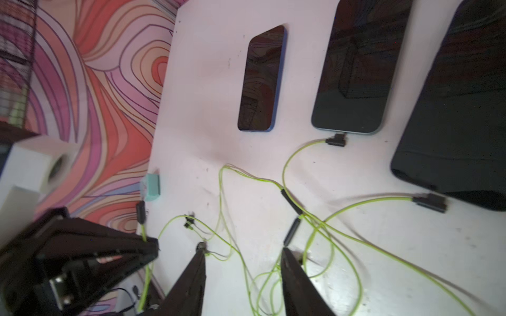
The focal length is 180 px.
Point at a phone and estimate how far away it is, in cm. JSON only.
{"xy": [369, 22], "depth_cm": 18.9}
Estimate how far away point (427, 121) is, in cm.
15.1
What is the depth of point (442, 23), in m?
0.156
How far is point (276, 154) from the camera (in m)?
0.253
